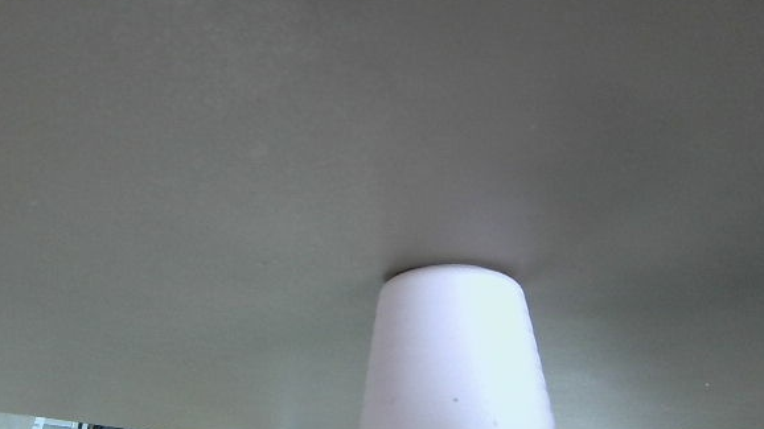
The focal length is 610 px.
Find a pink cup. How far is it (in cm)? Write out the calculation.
Location: (461, 374)
Endpoints: (369, 364), (541, 364)
Apparent span = 541 - 369 = 172 px
Physical span ≈ 6.0 cm
Depth = focal length * physical span / apparent span = 610 * 6.0 / 172 = 21.3 cm
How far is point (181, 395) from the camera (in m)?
0.557
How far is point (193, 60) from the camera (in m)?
0.123
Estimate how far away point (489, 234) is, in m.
0.203
